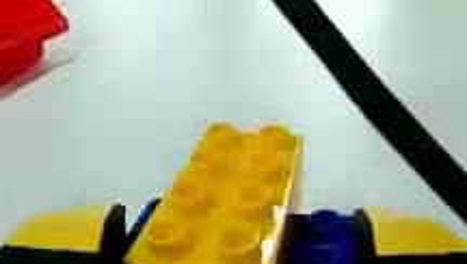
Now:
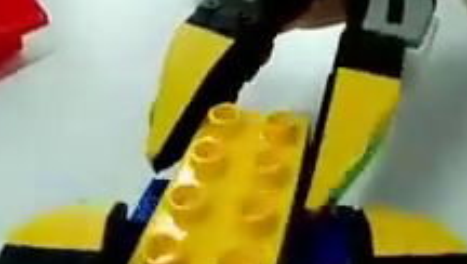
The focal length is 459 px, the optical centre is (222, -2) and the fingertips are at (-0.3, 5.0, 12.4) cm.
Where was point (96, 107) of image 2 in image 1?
[118, 109]
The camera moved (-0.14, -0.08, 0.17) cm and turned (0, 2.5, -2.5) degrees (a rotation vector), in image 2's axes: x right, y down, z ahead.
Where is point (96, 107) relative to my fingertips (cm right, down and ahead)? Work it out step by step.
Same point in image 1: (118, 109)
Lens distortion: small
With the camera's turn undone = (118, 109) rotated by (0, -2.5, 2.5) degrees = (92, 105)
Disparity in x = 92 - 96 = -4 px, too small to triangulate
Depth: about 26.4 cm
Right of the camera: about -7.6 cm
Down from the camera: about 6.6 cm
From the fingertips = (right, down, depth) - fingertips = (-7.6, 6.6, 26.4) - (-0.3, 5.0, 12.4) = (-7.3, 1.6, 14.0) cm
If I closed now, would that point be between the fingertips? no
